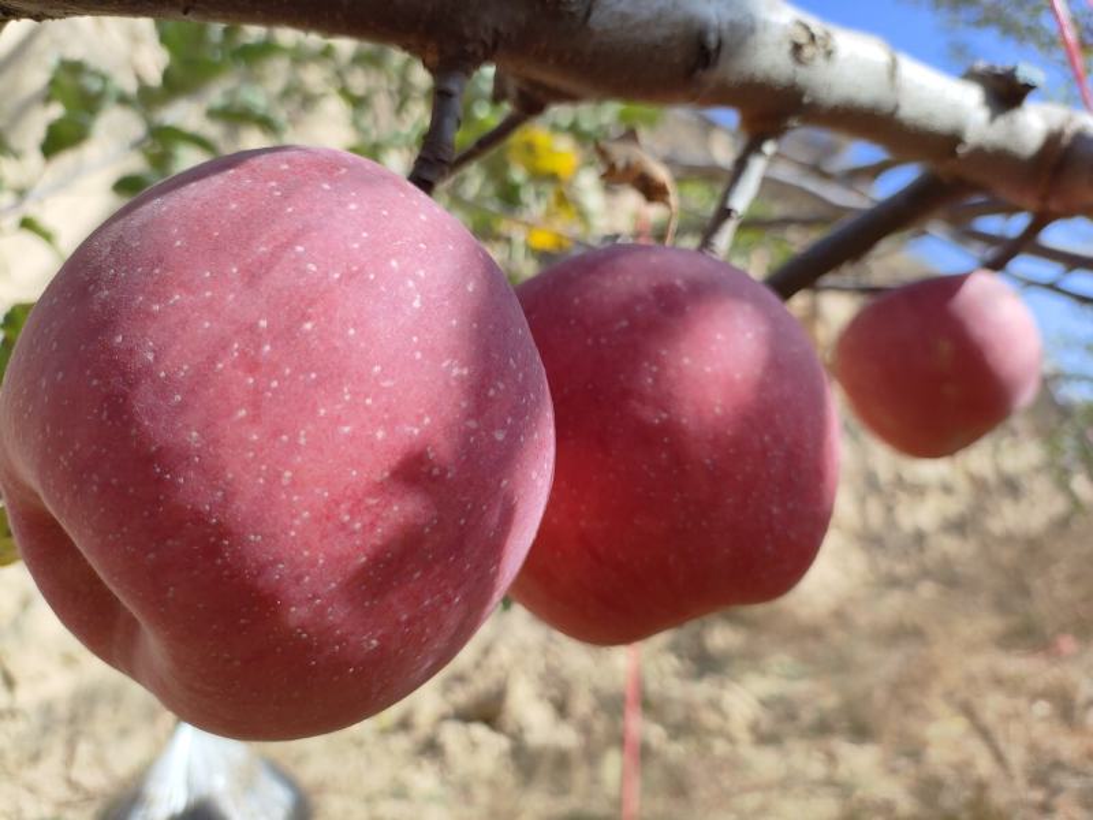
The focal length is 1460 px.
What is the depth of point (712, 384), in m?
0.295
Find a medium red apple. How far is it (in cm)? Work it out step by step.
Position in the image: (674, 443)
Edges: (668, 626), (676, 252)
Apparent size = √((676 - 668)² + (626 - 252)²) = 374 px
Physical size ≈ 7.6 cm
Distance from the camera = focal length × physical size / apparent size = 1460 × 7.6 / 374 = 29.7 cm
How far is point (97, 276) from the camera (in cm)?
24.7
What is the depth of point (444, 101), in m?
0.264
